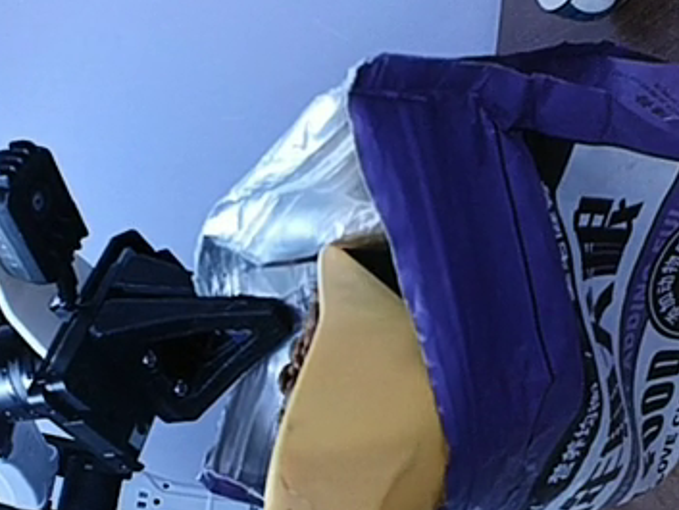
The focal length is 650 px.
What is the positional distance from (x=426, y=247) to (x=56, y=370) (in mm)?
177

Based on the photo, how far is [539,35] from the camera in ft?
2.261

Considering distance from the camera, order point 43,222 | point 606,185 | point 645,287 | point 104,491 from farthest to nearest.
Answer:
point 104,491 > point 43,222 > point 645,287 > point 606,185

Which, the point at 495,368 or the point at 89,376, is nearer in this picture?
the point at 495,368

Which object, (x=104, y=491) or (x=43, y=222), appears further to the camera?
(x=104, y=491)

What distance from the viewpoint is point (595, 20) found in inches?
20.35

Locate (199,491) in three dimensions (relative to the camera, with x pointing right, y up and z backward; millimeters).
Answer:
(-127, -216, -561)

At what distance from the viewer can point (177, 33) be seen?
782 mm

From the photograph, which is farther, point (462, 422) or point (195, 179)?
point (195, 179)

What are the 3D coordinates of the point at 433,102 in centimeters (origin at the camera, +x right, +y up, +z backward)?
(2.0, 3.2, -13.6)

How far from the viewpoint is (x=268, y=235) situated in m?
0.225

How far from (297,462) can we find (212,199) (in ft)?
2.284

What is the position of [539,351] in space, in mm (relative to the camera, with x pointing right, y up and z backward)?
(45, -21, -141)

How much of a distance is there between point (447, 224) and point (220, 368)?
0.158 m

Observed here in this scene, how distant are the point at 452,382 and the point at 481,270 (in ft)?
0.080

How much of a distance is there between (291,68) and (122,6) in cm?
23.5

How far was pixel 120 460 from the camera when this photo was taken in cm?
27.3

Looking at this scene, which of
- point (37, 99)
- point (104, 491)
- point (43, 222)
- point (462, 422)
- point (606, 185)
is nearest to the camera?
point (462, 422)

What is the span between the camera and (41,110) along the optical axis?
0.743 m

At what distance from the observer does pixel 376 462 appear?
11.1 cm

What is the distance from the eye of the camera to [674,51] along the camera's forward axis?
17.20 inches

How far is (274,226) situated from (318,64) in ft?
2.090

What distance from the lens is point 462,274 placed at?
0.134 meters
